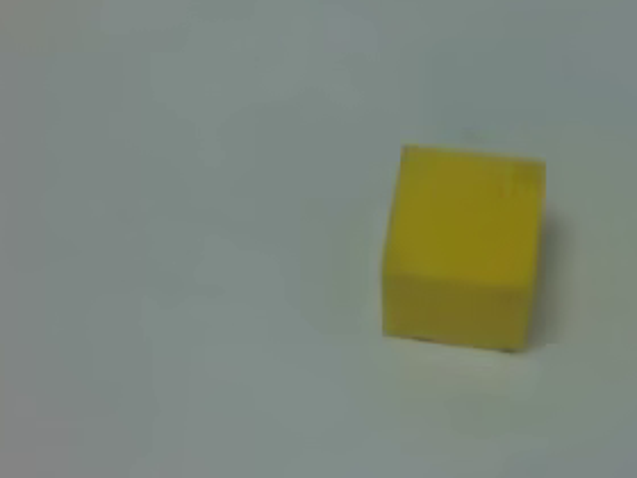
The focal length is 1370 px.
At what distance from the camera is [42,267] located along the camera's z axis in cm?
40.9

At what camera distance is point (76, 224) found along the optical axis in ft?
1.37

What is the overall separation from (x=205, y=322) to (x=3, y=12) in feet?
0.47

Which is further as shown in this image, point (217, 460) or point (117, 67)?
point (117, 67)

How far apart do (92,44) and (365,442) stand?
17.0 centimetres

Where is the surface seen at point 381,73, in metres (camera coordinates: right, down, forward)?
(0.020, -0.054, 0.442)

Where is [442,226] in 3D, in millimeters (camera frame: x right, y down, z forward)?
(33, -3, 364)

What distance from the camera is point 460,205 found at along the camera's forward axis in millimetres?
367

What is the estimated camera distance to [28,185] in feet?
1.40

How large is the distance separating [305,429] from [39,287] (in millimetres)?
91

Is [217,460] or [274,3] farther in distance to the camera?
[274,3]

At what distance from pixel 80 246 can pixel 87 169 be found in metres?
0.03

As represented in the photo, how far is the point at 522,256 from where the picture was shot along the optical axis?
14.09 inches

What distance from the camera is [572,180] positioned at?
41.4cm

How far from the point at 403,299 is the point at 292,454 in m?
0.05

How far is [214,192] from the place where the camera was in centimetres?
42.0

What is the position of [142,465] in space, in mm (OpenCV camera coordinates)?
(-47, 60, 373)

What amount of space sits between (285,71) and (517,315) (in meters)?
0.13

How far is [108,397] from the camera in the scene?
385 millimetres

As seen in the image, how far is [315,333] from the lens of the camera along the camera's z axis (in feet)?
1.28
